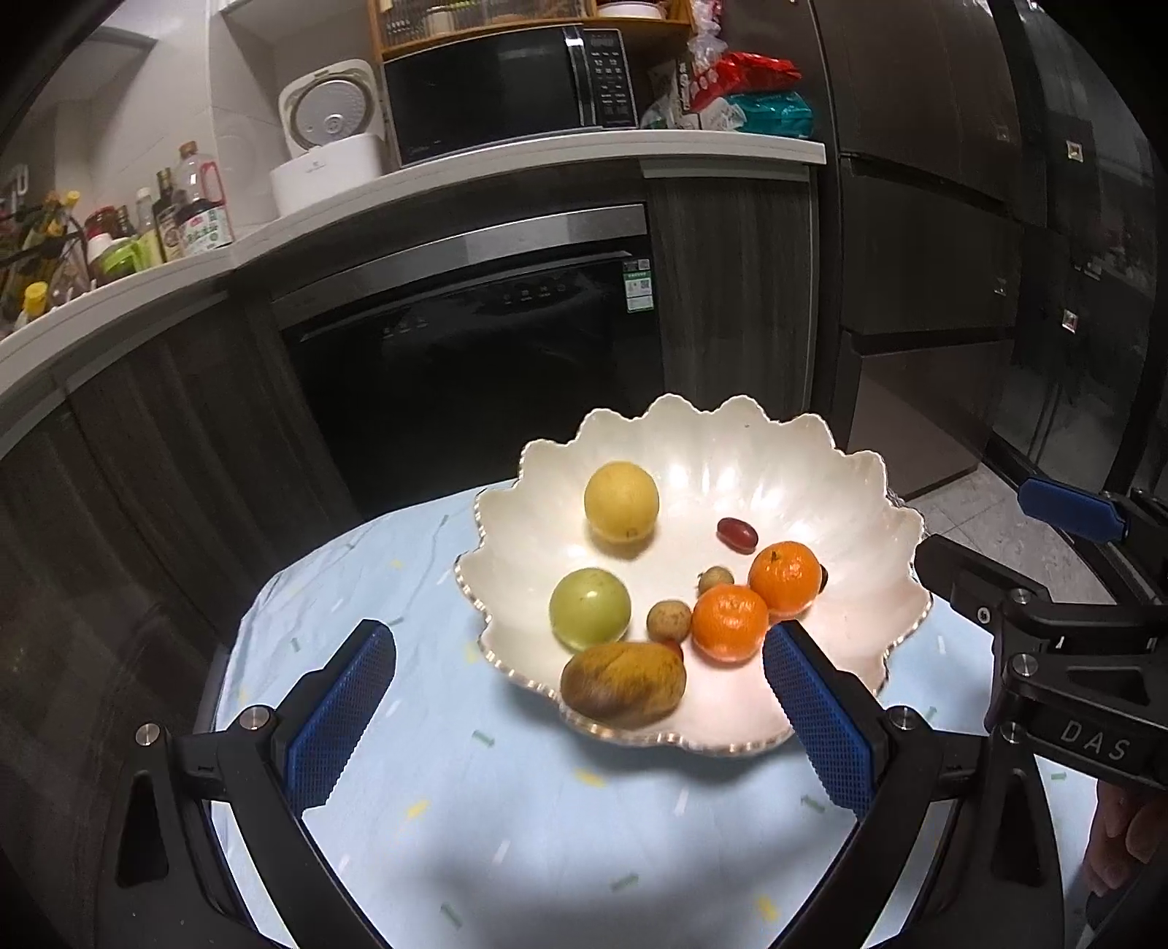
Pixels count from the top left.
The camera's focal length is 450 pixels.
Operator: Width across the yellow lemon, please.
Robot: Roughly 5.2 centimeters.
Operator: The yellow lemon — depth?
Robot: Roughly 29.9 centimeters.
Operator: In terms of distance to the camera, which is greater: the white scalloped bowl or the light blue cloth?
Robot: The white scalloped bowl.
